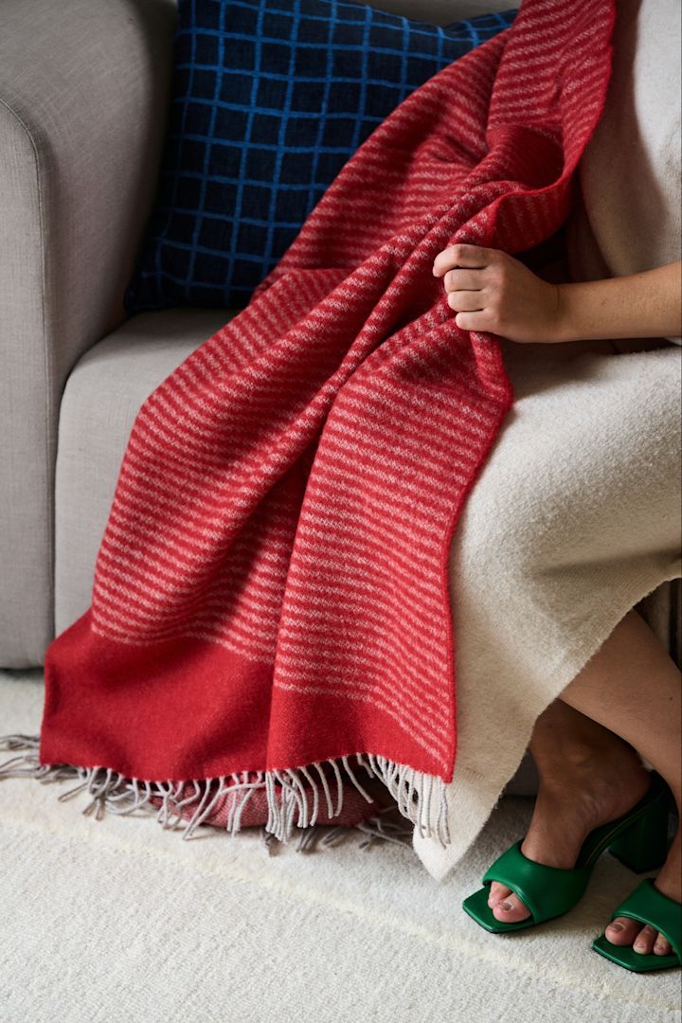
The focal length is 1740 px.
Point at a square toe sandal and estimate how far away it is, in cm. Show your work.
Pixel: (573, 883)
Endpoints: (473, 918), (667, 821)
Size in the image = √((667 − 473)² + (918 − 821)²) = 217 px
True size ≈ 17.5 cm
Distance = focal length × true size ÷ size in the image = 1740 × 17.5 ÷ 217 = 140.3 cm
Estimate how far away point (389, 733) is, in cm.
135.9
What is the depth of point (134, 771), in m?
1.50
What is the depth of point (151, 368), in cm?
153.1
